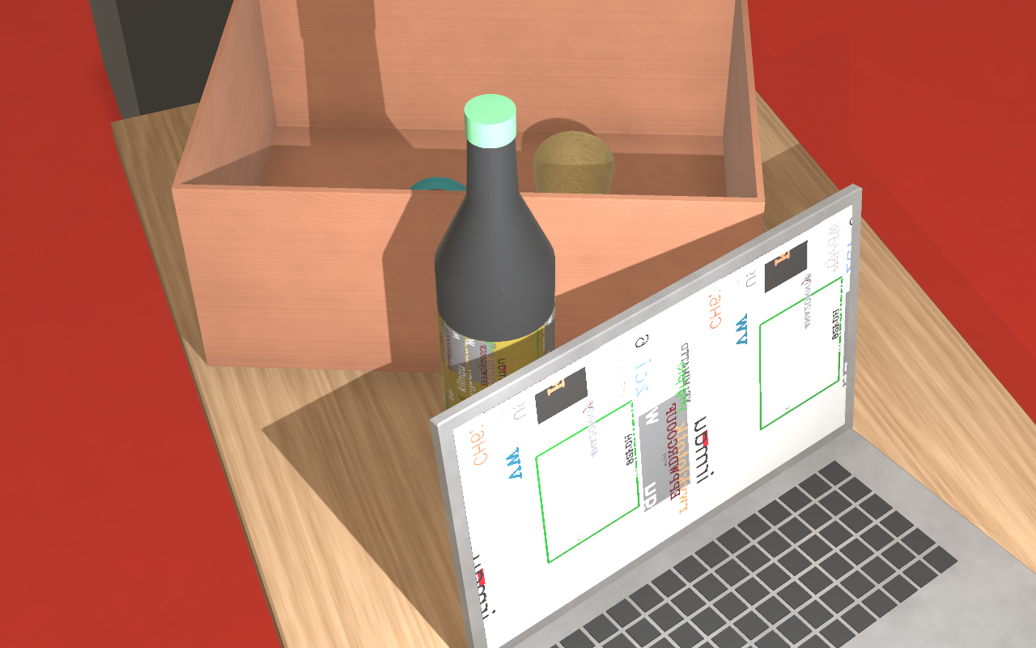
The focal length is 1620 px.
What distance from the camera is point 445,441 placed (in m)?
0.893

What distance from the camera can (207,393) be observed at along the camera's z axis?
119.7 cm

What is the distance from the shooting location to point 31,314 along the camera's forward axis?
257.2 cm

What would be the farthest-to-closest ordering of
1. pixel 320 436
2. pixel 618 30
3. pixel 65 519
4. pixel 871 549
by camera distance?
pixel 65 519 → pixel 618 30 → pixel 320 436 → pixel 871 549

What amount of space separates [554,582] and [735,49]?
0.502 m

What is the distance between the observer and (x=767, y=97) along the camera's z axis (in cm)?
296.7

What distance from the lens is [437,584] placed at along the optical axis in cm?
106.8

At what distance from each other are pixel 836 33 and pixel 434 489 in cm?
220.2

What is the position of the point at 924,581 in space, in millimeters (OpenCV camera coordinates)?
(262, 166, 1048)

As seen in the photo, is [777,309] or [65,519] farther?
[65,519]

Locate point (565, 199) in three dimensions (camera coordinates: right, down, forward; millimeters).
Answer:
(32, -83, 1089)

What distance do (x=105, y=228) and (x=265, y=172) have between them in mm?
1424

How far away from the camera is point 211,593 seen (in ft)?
7.124

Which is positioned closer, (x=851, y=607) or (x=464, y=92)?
(x=851, y=607)

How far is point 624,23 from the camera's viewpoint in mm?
1337

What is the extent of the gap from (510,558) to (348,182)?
0.494m

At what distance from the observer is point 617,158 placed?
1389 mm

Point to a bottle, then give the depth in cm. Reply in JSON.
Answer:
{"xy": [492, 265], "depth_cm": 98.5}
